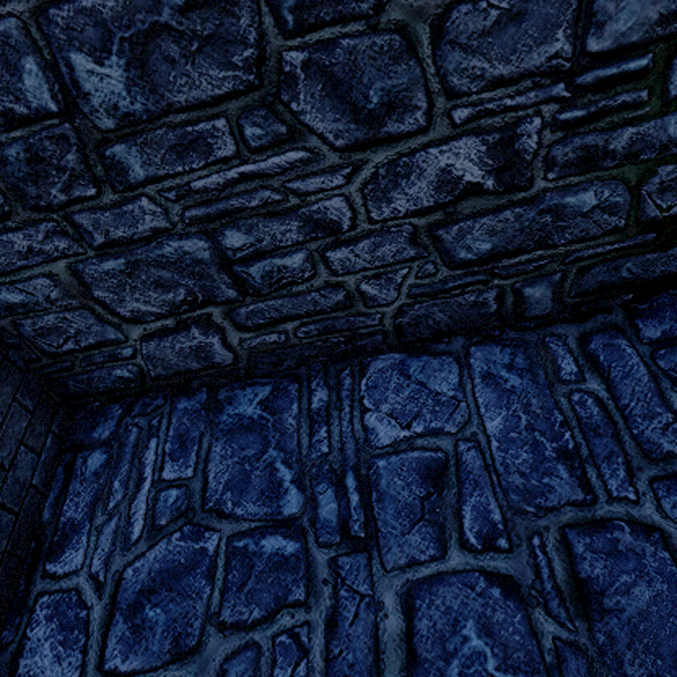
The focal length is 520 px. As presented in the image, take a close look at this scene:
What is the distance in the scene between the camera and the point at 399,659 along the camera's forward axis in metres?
2.39

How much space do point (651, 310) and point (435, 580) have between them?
1955mm

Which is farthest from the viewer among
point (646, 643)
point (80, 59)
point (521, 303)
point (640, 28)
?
point (521, 303)

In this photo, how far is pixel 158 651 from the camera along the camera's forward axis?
261 centimetres

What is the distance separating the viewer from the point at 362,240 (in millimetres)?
2710

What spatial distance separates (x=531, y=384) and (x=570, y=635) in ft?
3.87

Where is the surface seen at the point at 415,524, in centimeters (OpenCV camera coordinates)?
(36, 89, 271)

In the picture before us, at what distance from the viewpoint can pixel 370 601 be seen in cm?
255

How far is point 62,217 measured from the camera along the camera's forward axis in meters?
2.45

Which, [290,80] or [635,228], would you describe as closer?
[290,80]

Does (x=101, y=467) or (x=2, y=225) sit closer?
(x=2, y=225)

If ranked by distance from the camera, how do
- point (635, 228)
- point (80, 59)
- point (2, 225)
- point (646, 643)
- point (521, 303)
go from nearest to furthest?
point (80, 59) → point (646, 643) → point (2, 225) → point (635, 228) → point (521, 303)

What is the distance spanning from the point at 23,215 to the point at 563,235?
2770 millimetres

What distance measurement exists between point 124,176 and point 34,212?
0.53 m

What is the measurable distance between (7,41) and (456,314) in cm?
263

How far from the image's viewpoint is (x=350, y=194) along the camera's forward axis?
249cm

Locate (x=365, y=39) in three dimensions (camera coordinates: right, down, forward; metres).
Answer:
(0.10, -1.18, 1.94)

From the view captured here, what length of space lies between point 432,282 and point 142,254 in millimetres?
1606

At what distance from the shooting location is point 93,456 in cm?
342

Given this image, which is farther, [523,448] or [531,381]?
[531,381]

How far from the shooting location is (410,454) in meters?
2.94

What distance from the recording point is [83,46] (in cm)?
185

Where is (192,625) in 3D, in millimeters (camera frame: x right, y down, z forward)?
(-717, 1370, 2649)
